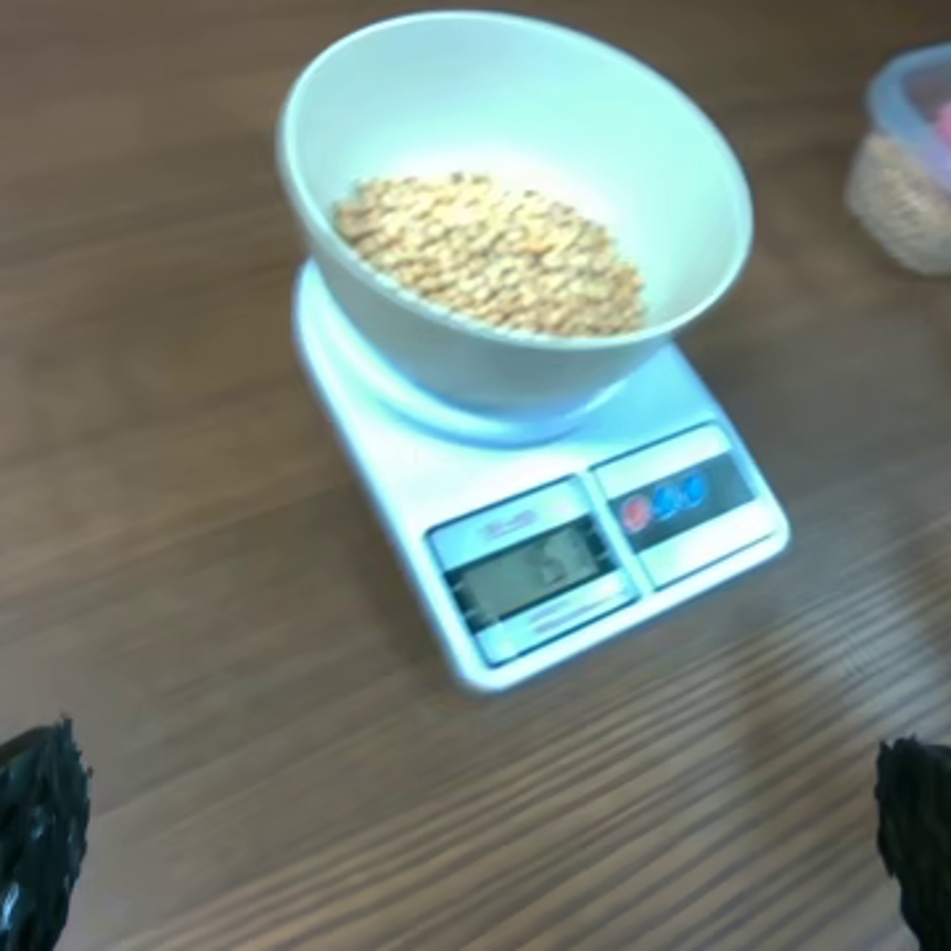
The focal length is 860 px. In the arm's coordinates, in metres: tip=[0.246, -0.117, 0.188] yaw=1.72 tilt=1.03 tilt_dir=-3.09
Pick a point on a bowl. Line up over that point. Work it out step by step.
Bowl: pixel (529, 363)
Where the gripper would land: (385, 928)
Gap right in the picture ≈ 0.027 m
Gap up in the picture ≈ 0.153 m
Picture right, in the arm's axes = (cos(yaw), sin(yaw)) = (cos(1.72), sin(1.72)) = (-0.149, 0.989)
Picture up, in the arm's axes = (-sin(yaw), cos(yaw)) = (-0.989, -0.149)
Move = gap right × picture right + gap up × picture up = 0.027 × (-0.149, 0.989) + 0.153 × (-0.989, -0.149) = (-0.155, 0.004) m
Target = tip + move = (0.246, -0.117) + (-0.155, 0.004) = (0.091, -0.113) m
Distance to move = √((-0.155)² + 0.004²) = 0.155 m
Already lined up (within 0.02 m)? 0.155 ≥ 0.02, so no
